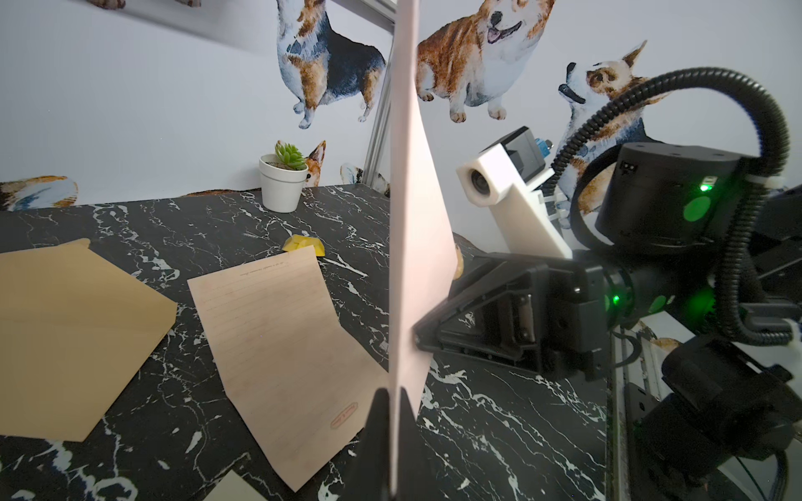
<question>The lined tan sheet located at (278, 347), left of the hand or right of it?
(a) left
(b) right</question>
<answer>a</answer>
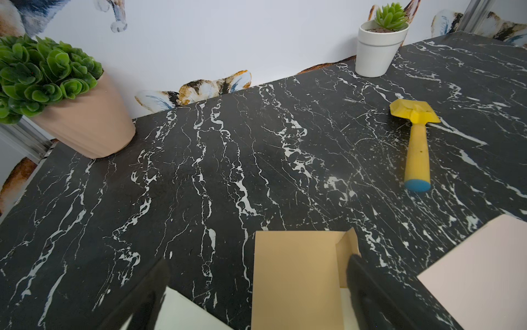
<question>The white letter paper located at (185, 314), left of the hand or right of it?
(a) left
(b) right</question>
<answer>a</answer>
